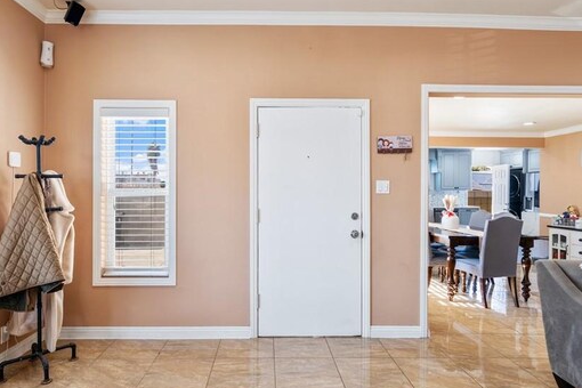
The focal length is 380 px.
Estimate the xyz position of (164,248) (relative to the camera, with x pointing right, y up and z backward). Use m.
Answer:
(-1.08, -0.46, -3.19)

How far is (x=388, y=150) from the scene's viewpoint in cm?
328

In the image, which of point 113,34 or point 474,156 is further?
point 474,156

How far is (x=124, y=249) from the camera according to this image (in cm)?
317

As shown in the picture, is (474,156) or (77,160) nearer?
(77,160)

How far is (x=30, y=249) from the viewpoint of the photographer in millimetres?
2360

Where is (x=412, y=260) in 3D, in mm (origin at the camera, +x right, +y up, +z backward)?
(1039, -573, -3323)

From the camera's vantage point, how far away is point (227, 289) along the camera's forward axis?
3.22 meters

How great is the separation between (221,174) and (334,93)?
1.19m

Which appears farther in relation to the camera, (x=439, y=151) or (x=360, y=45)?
(x=439, y=151)

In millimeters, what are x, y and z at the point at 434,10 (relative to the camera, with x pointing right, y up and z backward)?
(1180, 1516, -3195)

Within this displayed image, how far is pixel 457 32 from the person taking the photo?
3.33m

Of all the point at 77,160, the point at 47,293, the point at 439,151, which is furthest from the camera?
the point at 439,151

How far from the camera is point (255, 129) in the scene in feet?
10.5

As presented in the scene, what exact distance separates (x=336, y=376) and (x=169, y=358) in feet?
4.05

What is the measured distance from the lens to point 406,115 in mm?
3311

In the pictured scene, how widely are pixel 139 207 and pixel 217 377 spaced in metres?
1.51

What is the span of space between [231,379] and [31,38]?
9.93 ft

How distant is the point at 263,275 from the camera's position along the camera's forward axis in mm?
3234

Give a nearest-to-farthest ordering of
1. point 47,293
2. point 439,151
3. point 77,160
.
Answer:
1. point 47,293
2. point 77,160
3. point 439,151

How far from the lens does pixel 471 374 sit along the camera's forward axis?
2697 millimetres

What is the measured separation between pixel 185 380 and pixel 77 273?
54.9 inches

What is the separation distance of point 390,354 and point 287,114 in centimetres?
209
